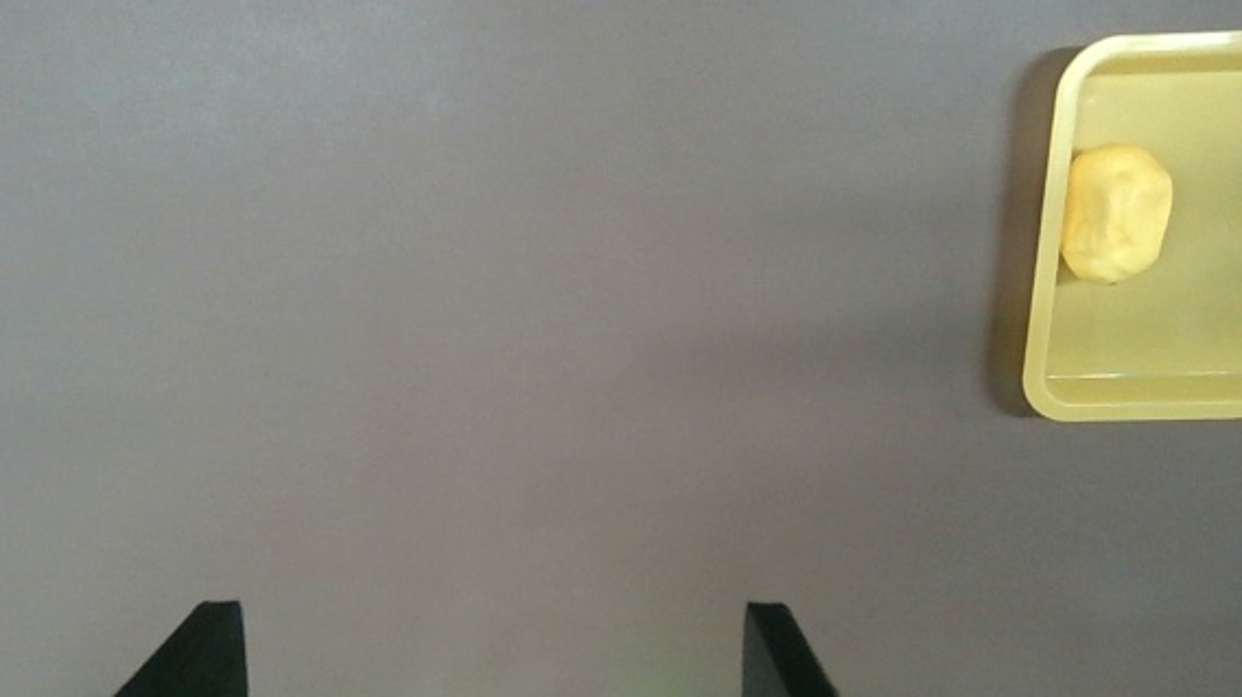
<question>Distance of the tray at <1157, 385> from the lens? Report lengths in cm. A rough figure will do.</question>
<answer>61 centimetres</answer>
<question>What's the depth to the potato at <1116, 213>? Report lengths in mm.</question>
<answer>548 millimetres</answer>
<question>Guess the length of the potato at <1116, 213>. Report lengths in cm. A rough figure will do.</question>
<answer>9 centimetres</answer>
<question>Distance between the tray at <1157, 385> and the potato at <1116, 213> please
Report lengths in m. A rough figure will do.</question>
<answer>0.15 metres</answer>
